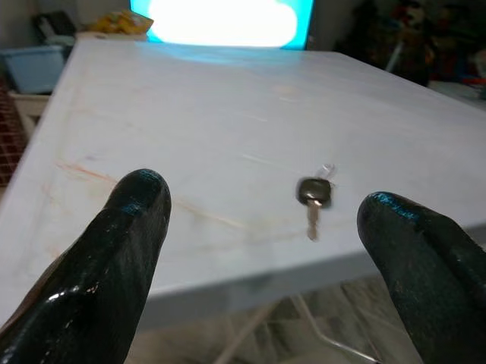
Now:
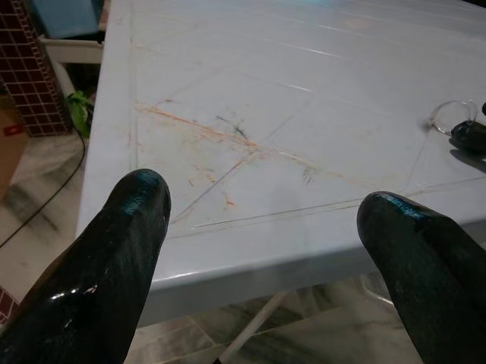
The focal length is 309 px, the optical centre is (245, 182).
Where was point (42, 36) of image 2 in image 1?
[13, 91]
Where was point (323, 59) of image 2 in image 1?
[244, 119]
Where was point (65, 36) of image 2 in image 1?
[38, 91]
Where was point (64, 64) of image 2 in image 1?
[33, 117]
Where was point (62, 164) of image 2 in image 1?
hidden
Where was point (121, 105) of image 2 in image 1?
[44, 162]
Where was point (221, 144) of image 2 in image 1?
hidden
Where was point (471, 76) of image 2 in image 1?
[370, 134]
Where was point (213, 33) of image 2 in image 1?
[151, 97]
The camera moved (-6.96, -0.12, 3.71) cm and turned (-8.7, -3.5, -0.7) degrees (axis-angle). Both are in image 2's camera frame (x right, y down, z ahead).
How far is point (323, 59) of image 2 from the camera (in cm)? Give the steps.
Same point in image 1: (244, 119)
Lens distortion: small
Without the rotation = (244, 119) rotated by (8.7, 3.5, 0.7) degrees = (264, 68)
Parallax in x = 264 - 323 = -59 px
Pixels from centre = 264 - 245 = 19 px
Depth = (focal length * move right - pixels from centre * move ahead) / parallax = (309 * (-6.96) - 19 * 3.71) / (-59) = (-2150.64 - 70.49) / (-59) = -2221.13 / (-59) = 37.6 cm
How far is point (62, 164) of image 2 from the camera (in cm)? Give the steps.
Same point in image 1: hidden, so can't triangulate
Depth ≈ 114.8 cm
